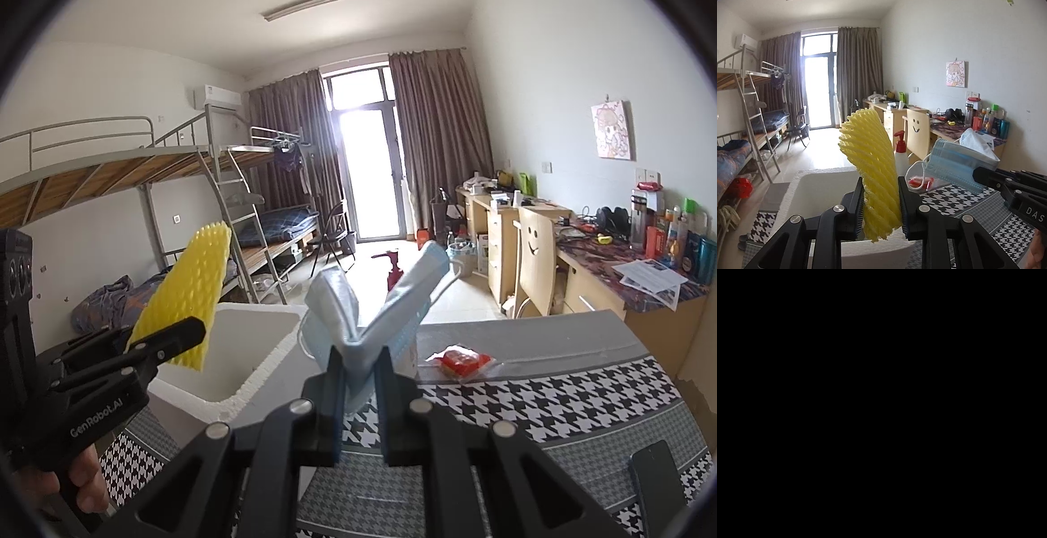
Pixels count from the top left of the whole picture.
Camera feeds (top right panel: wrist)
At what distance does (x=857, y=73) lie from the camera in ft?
11.194

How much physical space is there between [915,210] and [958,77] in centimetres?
165.5

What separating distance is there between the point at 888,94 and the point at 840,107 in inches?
50.78

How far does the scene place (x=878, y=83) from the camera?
3628 millimetres

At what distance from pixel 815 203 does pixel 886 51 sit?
3622 mm

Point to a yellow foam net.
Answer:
[870,168]

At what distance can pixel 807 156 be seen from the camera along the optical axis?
2.213 metres

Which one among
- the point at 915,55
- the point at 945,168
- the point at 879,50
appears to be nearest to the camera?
the point at 945,168

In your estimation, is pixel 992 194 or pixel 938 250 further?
pixel 992 194

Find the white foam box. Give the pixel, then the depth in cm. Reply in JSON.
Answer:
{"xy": [823, 191], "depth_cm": 24.4}

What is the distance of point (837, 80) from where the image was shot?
3308 mm

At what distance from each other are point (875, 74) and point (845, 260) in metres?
3.827

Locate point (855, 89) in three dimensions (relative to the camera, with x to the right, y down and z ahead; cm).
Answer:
(-65.5, -112.9, 351.0)

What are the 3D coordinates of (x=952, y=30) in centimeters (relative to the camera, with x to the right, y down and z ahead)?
(81.5, -122.4, 121.1)

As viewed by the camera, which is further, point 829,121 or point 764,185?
point 829,121

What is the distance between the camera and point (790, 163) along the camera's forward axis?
1949 mm

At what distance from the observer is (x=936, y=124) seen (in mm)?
1176

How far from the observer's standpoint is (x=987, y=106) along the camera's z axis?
1062 millimetres

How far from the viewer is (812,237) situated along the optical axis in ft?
0.192
